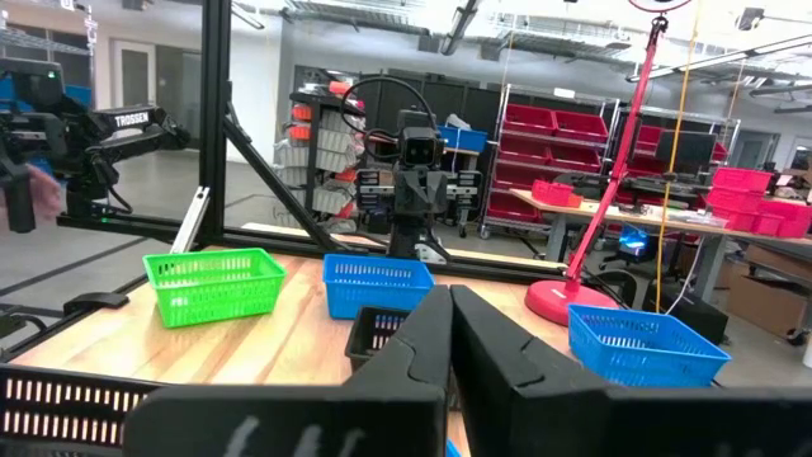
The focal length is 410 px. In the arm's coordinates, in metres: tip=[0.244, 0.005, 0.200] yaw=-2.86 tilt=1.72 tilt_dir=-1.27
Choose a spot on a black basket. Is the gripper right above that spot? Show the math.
Black basket: at (378, 321)
Going straight down, the gripper lands: below the picture
Gap right in the picture: about -0.027 m
Gap up in the picture: about 0.336 m
Picture right, in the arm's axes = (cos(yaw), sin(yaw)) = (cos(-2.86), sin(-2.86)) = (-0.961, -0.278)
Picture up, in the arm's axes = (-sin(yaw), cos(yaw)) = (0.278, -0.961)
Move = gap right * picture right + gap up * picture up = -0.027 * (-0.961, -0.278) + 0.336 * (0.278, -0.961) = (0.119, -0.315) m
New position = tip + move = (0.244, 0.005) + (0.119, -0.315) = (0.363, -0.310) m
Length of the move = sqrt(0.119^2 + (-0.315)^2) = 0.337 m
Lined up (within 0.02 m)? 0.337 >= 0.02, so no
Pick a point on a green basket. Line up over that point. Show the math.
Green basket: at (216, 284)
Going straight down, the gripper lands: below the picture
Gap right in the picture: about -0.218 m
Gap up in the picture: about 0.347 m
Picture right, in the arm's axes = (cos(yaw), sin(yaw)) = (cos(-2.86), sin(-2.86)) = (-0.961, -0.278)
Picture up, in the arm's axes = (-sin(yaw), cos(yaw)) = (0.278, -0.961)
Move = gap right * picture right + gap up * picture up = -0.218 * (-0.961, -0.278) + 0.347 * (0.278, -0.961) = (0.306, -0.273) m
New position = tip + move = (0.244, 0.005) + (0.306, -0.273) = (0.550, -0.268) m
Length of the move = sqrt(0.306^2 + (-0.273)^2) = 0.410 m
Already lined up (within 0.02 m)? 0.410 >= 0.02, so no
